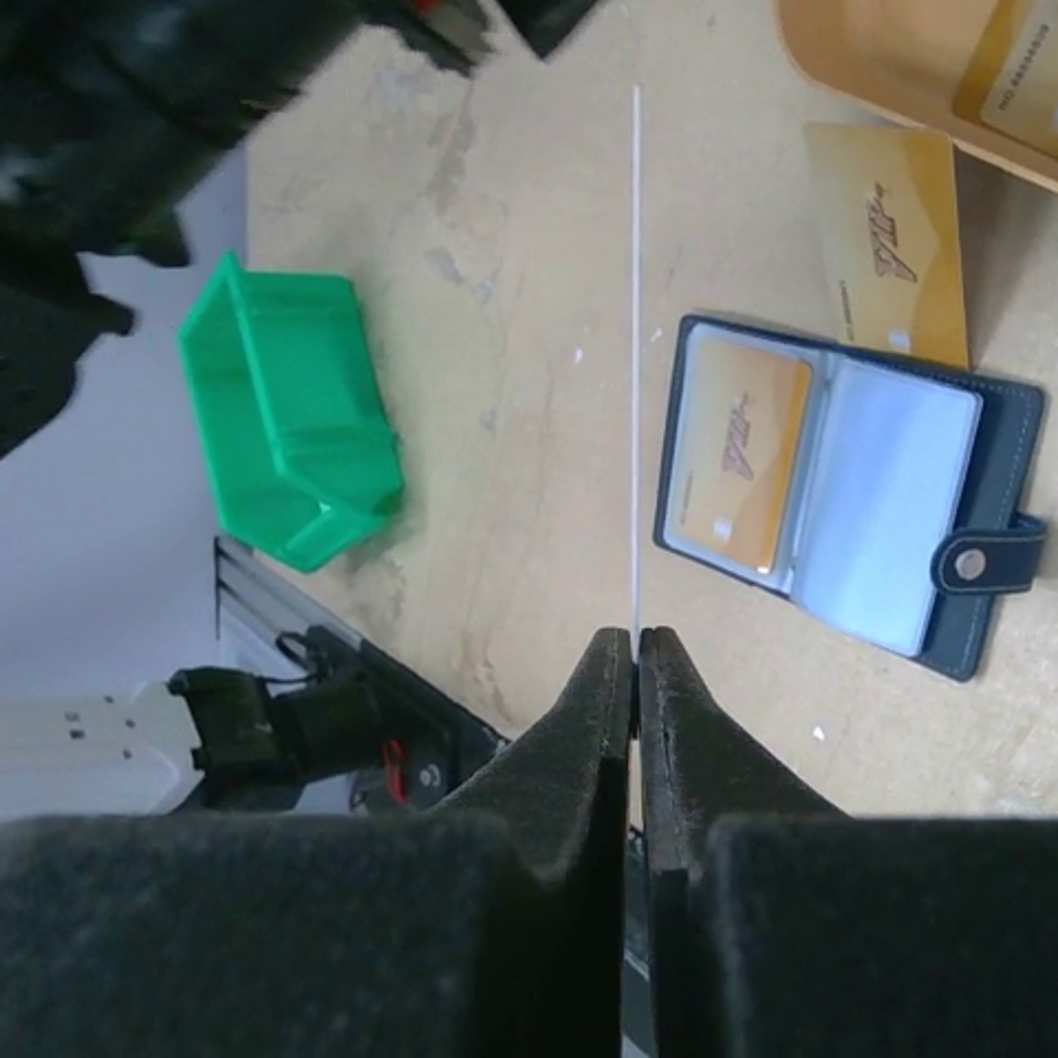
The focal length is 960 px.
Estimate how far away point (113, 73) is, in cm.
22.3
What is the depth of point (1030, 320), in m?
0.30
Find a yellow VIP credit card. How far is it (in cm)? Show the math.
Position in the image: (748, 384)
Edges: (714, 553), (755, 348)
Apparent size = √((755 − 714)² + (553 − 348)²) = 209 px
Actual size ≈ 8.5 cm
Distance = focal length × actual size / apparent size = 960 × 8.5 / 209 = 39.0 cm
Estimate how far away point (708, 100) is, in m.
0.39
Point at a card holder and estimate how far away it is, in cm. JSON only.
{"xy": [981, 567], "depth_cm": 29.1}
